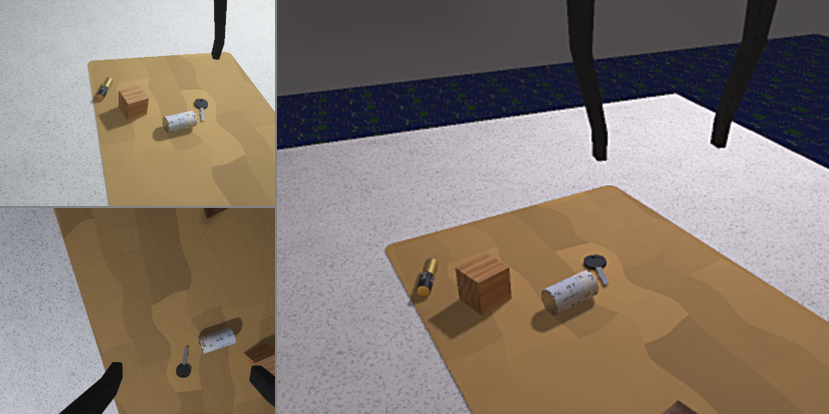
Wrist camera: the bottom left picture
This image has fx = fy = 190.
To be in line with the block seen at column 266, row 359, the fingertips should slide 0.135 meters to the right.
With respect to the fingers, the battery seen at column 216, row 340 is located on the right.
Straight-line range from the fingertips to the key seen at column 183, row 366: 0.174 meters.
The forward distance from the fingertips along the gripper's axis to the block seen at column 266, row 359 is 0.126 meters.
